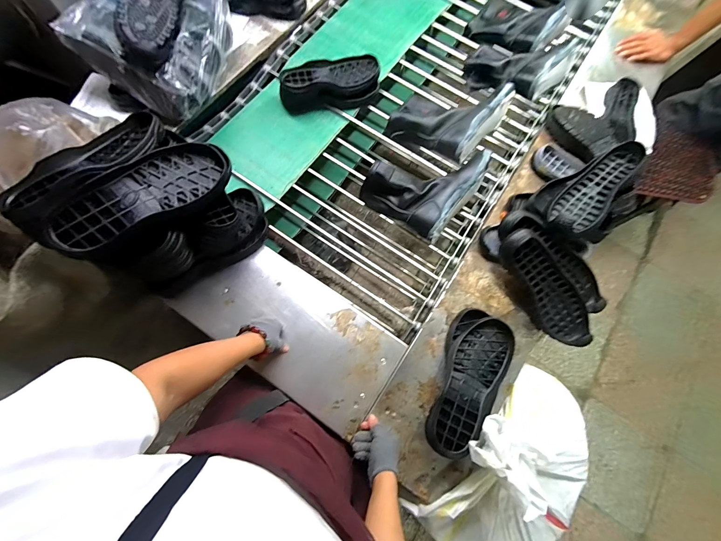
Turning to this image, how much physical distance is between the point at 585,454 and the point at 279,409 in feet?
2.012

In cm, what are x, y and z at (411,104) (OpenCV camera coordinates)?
(15.4, -49.8, 91.4)

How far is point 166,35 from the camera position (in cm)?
75.4

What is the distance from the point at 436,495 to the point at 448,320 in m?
0.364

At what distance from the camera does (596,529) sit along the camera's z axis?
130.7cm

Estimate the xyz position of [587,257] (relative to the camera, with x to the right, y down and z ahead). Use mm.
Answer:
(568, -32, 763)

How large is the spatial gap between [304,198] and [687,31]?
1.437 m

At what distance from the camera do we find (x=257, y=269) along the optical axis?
74.4cm

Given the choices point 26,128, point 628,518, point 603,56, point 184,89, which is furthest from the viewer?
point 628,518

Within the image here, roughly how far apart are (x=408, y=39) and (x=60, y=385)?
1283 millimetres

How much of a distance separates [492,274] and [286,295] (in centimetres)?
51.1

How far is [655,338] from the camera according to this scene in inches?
64.24

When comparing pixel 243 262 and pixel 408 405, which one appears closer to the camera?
pixel 408 405

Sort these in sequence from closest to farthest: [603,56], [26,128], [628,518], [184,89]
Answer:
[26,128] → [184,89] → [603,56] → [628,518]

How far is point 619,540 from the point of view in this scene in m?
1.302

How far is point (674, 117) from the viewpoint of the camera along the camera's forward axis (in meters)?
1.403

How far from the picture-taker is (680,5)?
1188mm

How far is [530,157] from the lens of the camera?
887mm

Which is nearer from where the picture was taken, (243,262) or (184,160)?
(184,160)

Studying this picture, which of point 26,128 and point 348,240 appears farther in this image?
point 348,240

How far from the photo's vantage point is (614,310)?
1644mm

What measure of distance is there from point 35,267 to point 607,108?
1.532 meters

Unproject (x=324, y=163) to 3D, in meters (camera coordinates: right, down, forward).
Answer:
(-0.148, -0.434, 1.243)
